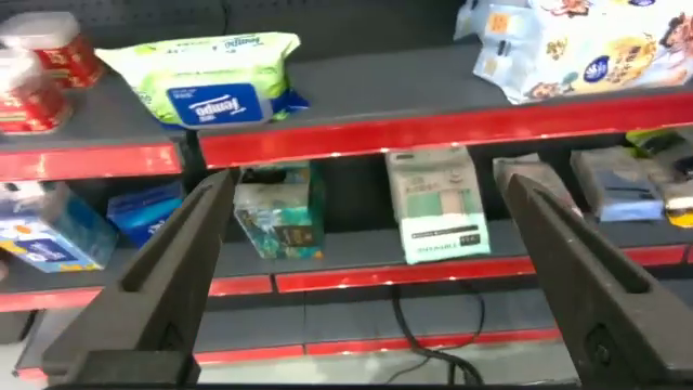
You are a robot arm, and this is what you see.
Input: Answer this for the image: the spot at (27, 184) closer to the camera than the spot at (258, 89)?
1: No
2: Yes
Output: 1
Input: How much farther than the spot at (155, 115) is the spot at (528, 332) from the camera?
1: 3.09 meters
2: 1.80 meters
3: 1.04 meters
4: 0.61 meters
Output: 4
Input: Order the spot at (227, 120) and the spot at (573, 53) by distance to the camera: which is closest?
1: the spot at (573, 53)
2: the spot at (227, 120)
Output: 1
